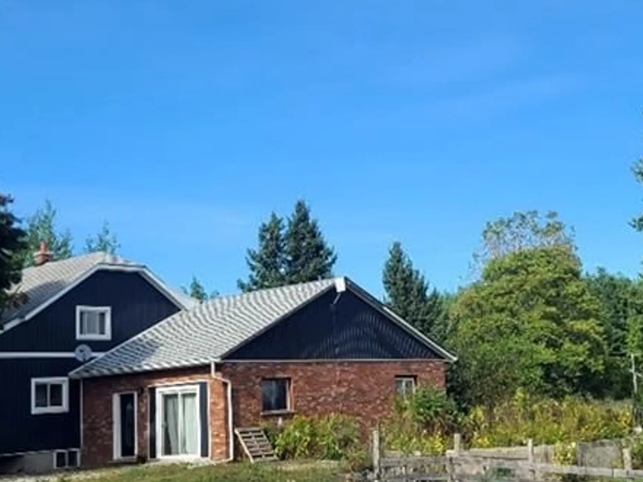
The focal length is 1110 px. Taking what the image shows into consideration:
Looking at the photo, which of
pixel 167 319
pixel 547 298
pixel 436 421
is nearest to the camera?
pixel 436 421

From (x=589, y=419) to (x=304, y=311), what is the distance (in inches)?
329

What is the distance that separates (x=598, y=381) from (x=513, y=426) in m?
30.8

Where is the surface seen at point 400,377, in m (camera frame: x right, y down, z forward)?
(2.25, 3.90, 31.91)

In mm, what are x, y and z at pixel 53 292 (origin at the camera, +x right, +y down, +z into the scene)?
(-7954, 1519, 32901)

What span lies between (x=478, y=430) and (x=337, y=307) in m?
6.21

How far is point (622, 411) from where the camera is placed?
28.5 m

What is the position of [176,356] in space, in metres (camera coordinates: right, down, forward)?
(-3.84, 3.07, 29.56)

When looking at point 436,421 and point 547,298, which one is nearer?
point 436,421

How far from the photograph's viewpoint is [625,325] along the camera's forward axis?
66.3m

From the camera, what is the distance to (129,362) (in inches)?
1220

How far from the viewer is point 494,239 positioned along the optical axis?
5997 cm

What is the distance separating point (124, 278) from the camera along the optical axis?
3435 centimetres

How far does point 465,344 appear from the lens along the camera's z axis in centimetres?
4338

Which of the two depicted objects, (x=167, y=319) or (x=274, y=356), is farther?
(x=167, y=319)

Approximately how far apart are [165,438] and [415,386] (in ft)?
23.7

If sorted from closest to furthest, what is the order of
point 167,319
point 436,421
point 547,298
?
point 436,421 → point 167,319 → point 547,298

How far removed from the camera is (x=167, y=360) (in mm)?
29596

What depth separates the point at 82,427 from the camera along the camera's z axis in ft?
106

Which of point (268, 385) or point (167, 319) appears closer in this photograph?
point (268, 385)

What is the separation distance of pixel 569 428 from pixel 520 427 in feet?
3.53

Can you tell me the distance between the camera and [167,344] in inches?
1236

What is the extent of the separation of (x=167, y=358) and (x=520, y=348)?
23996 millimetres
